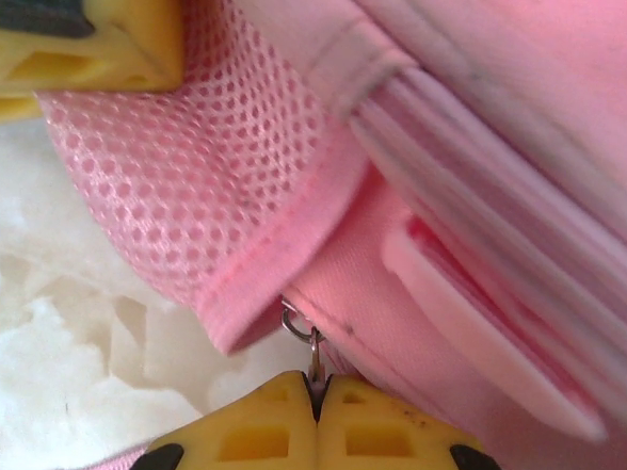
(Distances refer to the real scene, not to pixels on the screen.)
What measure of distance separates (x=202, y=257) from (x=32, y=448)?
7.9cm

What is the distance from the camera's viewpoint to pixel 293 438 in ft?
0.21

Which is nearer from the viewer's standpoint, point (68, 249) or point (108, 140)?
point (108, 140)

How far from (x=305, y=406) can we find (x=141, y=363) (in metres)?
0.06

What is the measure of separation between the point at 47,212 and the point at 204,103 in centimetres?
7.6

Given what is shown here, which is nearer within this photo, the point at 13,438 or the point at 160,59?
the point at 160,59

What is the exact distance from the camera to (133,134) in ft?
0.23

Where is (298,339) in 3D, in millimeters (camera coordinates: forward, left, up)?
(113, 4, -28)

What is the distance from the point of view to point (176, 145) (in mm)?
74

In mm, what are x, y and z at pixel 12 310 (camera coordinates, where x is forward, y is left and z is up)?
(115, 83, -21)

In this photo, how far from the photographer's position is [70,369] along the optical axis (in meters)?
0.11

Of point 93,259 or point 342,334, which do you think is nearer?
point 342,334

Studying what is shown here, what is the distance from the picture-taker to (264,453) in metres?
0.07

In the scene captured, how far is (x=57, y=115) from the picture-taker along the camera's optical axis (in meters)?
0.07

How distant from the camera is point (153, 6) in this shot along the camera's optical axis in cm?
6.1

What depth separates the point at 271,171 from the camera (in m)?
0.07
